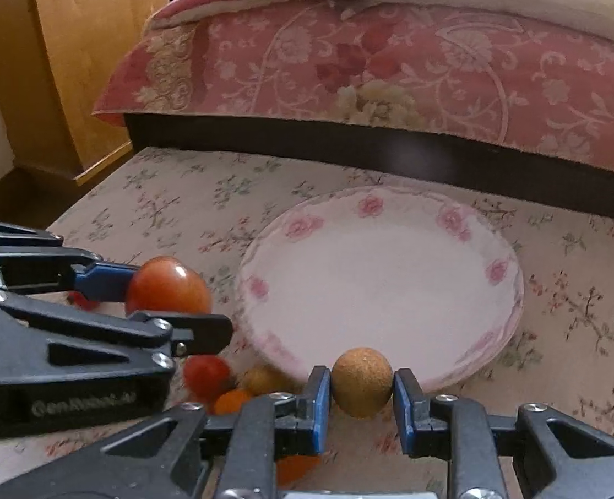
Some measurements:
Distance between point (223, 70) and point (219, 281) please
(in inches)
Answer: It comes to 9.7 inches.
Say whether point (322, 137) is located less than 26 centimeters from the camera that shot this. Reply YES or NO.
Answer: NO
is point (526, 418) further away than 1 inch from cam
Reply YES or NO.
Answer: YES
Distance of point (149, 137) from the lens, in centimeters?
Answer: Somewhere near 50.9 centimeters.
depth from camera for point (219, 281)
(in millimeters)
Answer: It's about 311 millimeters away.
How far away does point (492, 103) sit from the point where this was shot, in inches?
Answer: About 11.8 inches.
